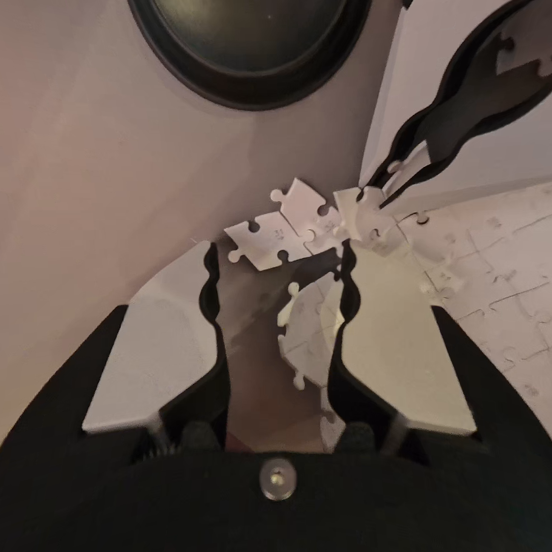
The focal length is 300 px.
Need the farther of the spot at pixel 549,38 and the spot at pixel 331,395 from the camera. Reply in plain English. Farther: the spot at pixel 549,38
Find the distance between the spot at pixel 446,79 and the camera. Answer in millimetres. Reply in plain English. It's 84 millimetres away.
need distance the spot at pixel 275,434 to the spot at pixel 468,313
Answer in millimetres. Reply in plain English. Straight line: 139 millimetres.
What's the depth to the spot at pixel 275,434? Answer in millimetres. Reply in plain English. I'd estimate 203 millimetres.
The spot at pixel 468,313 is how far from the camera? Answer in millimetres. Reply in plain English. Looks like 142 millimetres.
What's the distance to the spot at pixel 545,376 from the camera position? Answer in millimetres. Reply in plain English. The spot at pixel 545,376 sits about 117 millimetres away.
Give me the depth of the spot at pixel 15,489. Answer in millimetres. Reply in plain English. It's 53 millimetres away.
